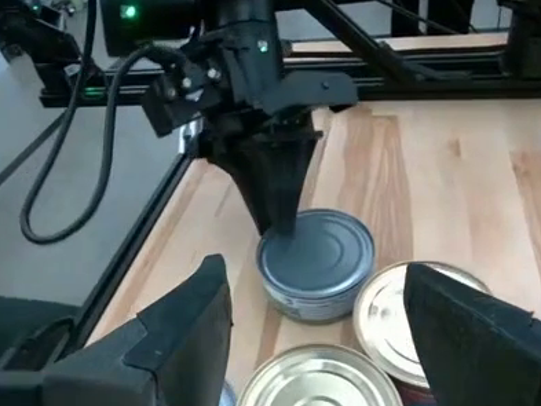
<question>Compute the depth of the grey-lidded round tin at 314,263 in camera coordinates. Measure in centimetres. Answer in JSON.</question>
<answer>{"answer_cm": 31.0}</answer>
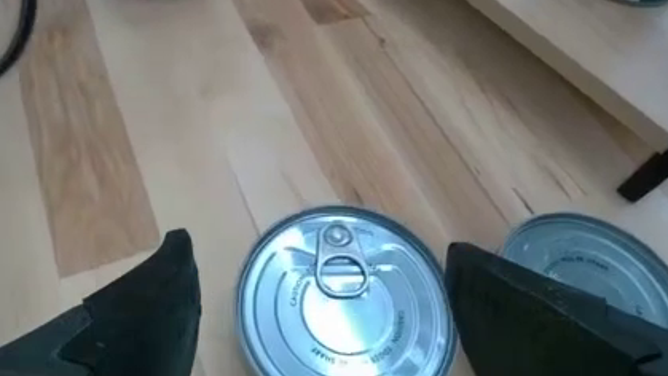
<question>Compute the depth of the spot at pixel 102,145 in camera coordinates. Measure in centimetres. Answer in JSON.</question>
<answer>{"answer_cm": 24.9}</answer>
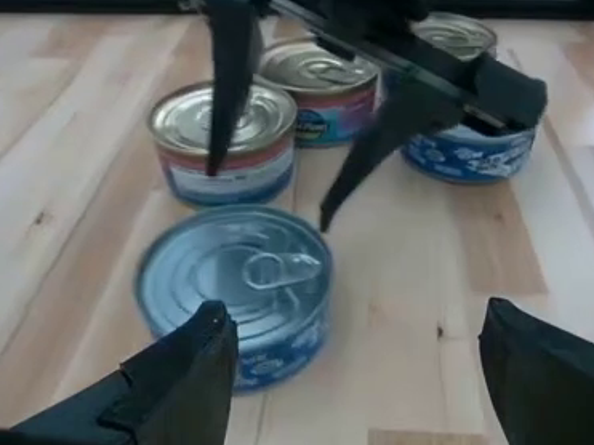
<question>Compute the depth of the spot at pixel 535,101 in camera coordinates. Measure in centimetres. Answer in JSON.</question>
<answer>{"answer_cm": 20.9}</answer>
